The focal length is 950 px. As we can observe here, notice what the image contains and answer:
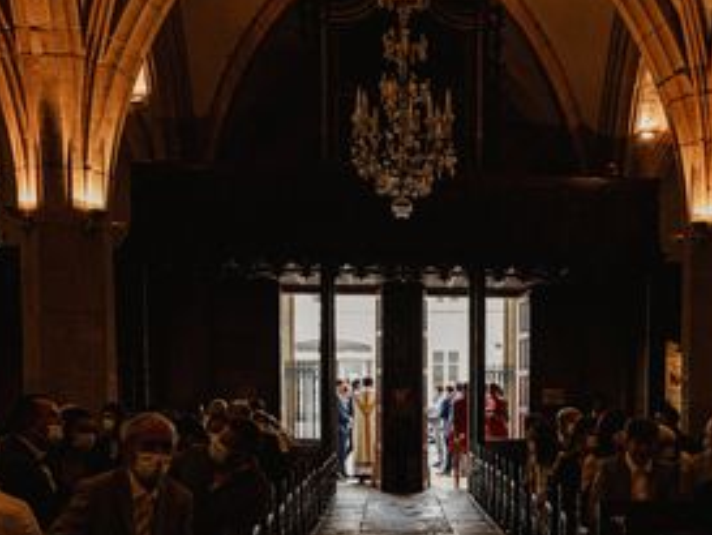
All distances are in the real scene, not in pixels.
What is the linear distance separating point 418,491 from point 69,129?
7.93 meters

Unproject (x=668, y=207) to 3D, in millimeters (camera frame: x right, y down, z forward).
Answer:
(6460, -1227, 19502)

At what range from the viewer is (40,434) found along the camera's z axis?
6312 mm

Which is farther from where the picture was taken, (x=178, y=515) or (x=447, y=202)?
(x=447, y=202)

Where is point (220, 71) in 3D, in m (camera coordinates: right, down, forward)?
(-2.67, -3.86, 19.03)

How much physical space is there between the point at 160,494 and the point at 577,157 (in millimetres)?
16066

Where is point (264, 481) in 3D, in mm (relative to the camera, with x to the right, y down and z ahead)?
(-653, 1542, 6844)

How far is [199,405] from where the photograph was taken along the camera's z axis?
17507 mm

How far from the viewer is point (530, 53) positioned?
2000 centimetres

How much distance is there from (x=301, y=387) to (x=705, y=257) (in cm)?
906

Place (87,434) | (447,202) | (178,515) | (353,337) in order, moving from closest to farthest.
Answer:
(178,515)
(87,434)
(447,202)
(353,337)

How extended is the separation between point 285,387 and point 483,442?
5.11 metres

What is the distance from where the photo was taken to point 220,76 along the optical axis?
748 inches

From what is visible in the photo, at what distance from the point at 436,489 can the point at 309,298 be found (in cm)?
556

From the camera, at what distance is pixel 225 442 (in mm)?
6970

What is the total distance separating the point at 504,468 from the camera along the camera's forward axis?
37.5 ft

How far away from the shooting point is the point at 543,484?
403 inches

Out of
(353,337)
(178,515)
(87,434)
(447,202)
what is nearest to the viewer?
(178,515)

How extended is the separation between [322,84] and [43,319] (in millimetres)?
7298

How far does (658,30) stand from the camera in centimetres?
1328

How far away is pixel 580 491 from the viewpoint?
8151 mm

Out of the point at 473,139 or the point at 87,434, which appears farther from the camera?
the point at 473,139
